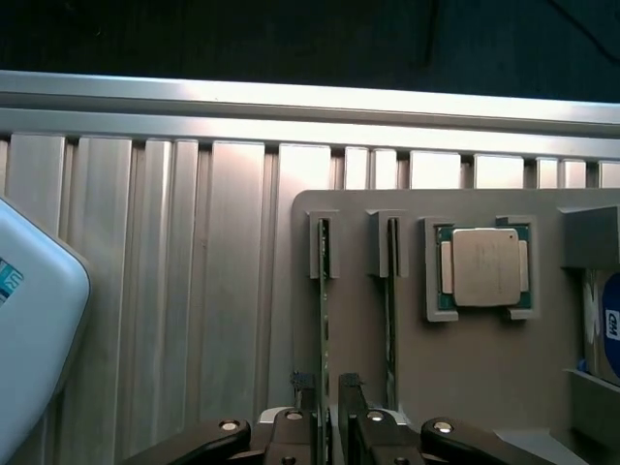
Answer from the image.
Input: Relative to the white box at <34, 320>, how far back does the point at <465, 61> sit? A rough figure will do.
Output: 37 inches
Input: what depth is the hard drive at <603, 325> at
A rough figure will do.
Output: 8 inches
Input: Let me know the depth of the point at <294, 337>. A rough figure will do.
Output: 9 inches
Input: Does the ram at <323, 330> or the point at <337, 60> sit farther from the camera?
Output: the point at <337, 60>
